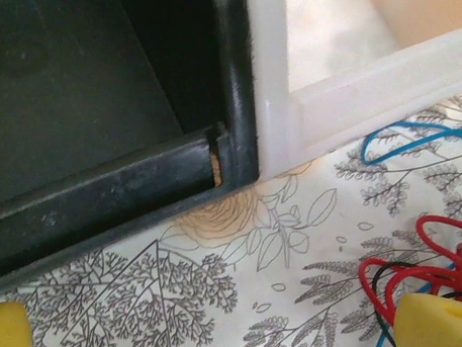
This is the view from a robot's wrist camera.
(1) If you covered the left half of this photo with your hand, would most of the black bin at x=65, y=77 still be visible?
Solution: no
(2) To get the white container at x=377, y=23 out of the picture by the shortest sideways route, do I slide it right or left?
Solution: right
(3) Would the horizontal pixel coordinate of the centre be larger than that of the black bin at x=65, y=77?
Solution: yes
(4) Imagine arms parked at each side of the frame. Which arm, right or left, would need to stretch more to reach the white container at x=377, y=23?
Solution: left
